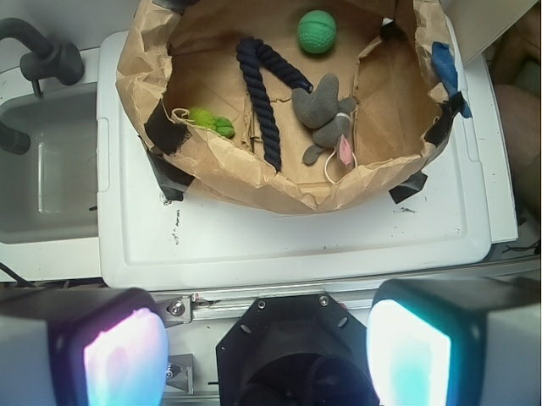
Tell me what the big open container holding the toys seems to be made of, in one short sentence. It seems to be made of crumpled brown paper.
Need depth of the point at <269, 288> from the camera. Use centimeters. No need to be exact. 28 cm
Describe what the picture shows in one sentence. Seen from above, a brown container taped to a white surface holds a green textured ball, a dark braided rope, a grey plush toy and a small fuzzy green item, with a grey sink to the left and gripper parts along the bottom.
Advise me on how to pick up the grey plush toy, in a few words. Pinch its soft body gently.
